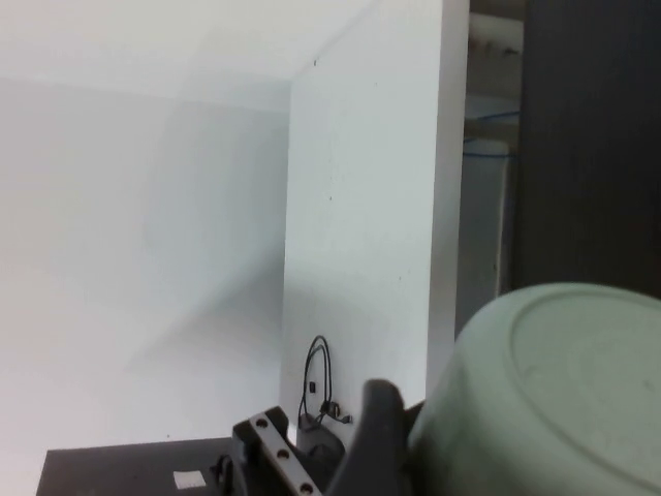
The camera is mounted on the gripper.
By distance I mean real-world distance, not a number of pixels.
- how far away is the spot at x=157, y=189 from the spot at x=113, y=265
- 15.9 cm
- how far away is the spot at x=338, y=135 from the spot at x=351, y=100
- 6.2 cm
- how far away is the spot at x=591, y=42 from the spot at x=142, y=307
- 89.4 cm
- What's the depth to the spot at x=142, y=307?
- 114.9 cm
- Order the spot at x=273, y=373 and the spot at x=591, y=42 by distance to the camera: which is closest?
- the spot at x=591, y=42
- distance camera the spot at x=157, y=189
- 115.5 cm
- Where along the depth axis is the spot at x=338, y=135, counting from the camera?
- 87.6 cm
